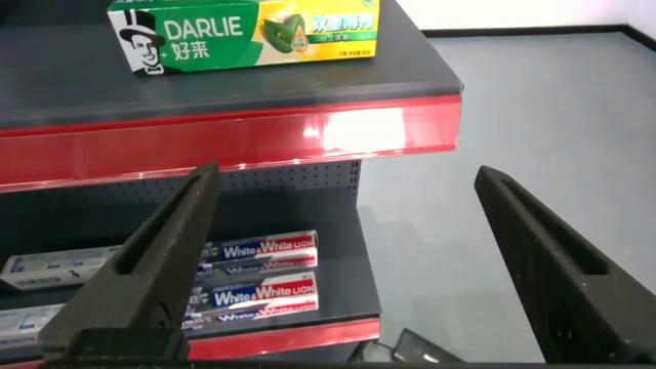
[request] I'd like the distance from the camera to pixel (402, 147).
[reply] About 25.0 centimeters.
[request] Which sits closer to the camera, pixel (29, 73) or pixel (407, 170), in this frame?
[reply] Pixel (29, 73).
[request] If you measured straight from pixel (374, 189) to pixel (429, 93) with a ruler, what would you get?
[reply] About 121.3 centimeters.
